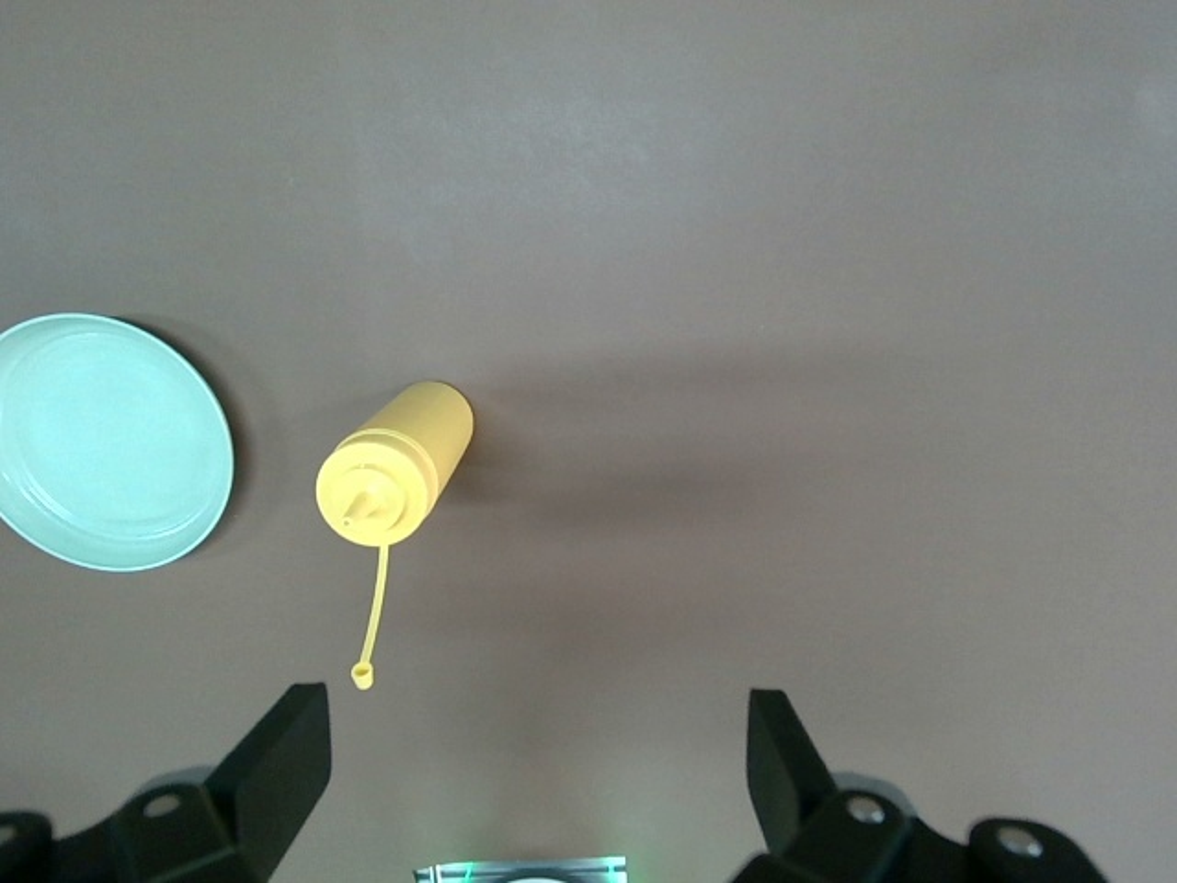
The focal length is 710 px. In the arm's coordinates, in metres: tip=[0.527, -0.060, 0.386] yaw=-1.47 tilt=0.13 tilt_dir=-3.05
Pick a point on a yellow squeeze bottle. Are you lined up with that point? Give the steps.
Yellow squeeze bottle: pixel (396, 482)
Where the gripper would land: (574, 398)
Gap right in the picture ≈ -0.093 m
Gap up in the picture ≈ -0.015 m
Picture right, in the arm's axes = (cos(yaw), sin(yaw)) = (cos(-1.47), sin(-1.47)) = (0.101, -0.995)
Picture up, in the arm's axes = (-sin(yaw), cos(yaw)) = (0.995, 0.101)
Move = gap right × picture right + gap up × picture up = -0.093 × (0.101, -0.995) + (-0.015) × (0.995, 0.101) = (-0.024, 0.091) m
Target = tip + move = (0.527, -0.060) + (-0.024, 0.091) = (0.503, 0.031) m
Distance to move = √((-0.024)² + 0.091²) = 0.094 m
Lined up (within 0.02 m)? 0.094 ≥ 0.02, so no
